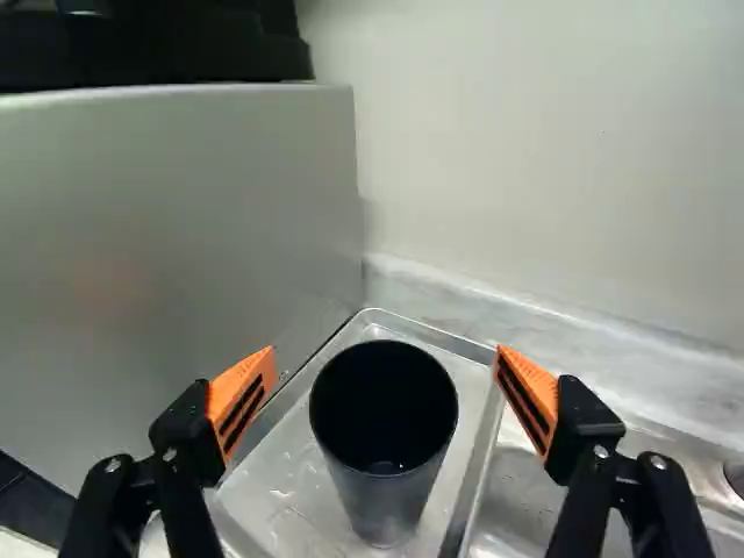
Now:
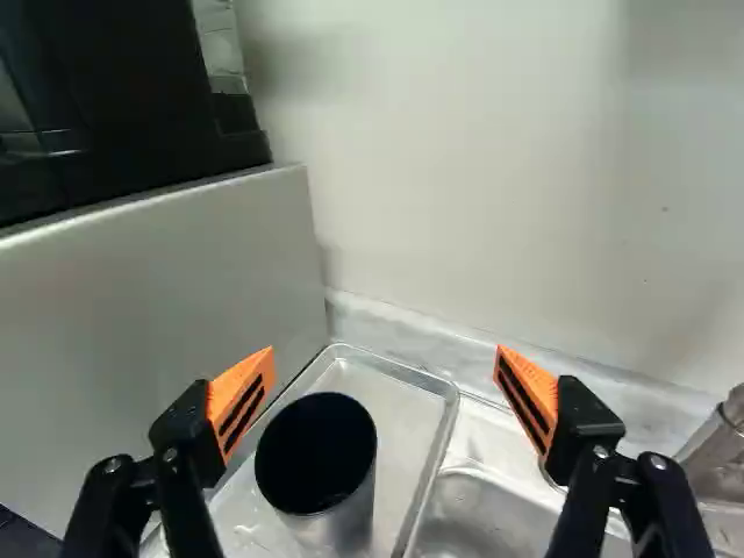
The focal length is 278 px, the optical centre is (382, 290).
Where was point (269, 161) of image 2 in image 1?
[311, 76]
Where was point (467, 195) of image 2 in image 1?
[543, 126]
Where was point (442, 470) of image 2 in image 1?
[499, 443]
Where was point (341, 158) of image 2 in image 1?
[388, 88]
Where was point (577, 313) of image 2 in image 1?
[664, 272]
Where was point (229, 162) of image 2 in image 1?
[268, 69]
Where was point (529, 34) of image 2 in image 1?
out of view
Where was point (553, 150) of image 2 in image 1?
[661, 62]
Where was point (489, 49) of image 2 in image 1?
out of view
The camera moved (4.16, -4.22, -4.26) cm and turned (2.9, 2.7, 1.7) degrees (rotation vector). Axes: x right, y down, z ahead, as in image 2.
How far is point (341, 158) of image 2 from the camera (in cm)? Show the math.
Same point in image 1: (388, 88)
Lens distortion: small
With the camera's turn undone = (388, 88) rotated by (-2.9, -2.7, -1.7) degrees = (369, 109)
Parallax in y = 109 − 158 = -49 px
Pixels from centre = 109 − 290 = -181 px
Depth = (focal length × move down − pixels from centre × move ahead) / parallax = (278 × (-4.22) − (-181) × (-4.26)) / (-49) = (-1173.16 − 771.06) / (-49) = -1944.22 / (-49) = 39.7 cm
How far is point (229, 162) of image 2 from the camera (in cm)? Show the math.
Same point in image 1: (268, 69)
Lens distortion: small
With the camera's turn undone = (268, 69) rotated by (-2.9, -2.7, -1.7) degrees = (251, 90)
Parallax in y = 90 − 162 = -72 px
Pixels from centre = 90 − 290 = -200 px
Depth = (focal length × move down − pixels from centre × move ahead) / parallax = (278 × (-4.22) − (-200) × (-4.26)) / (-72) = (-1173.16 − 852) / (-72) = -2025.16 / (-72) = 28.1 cm
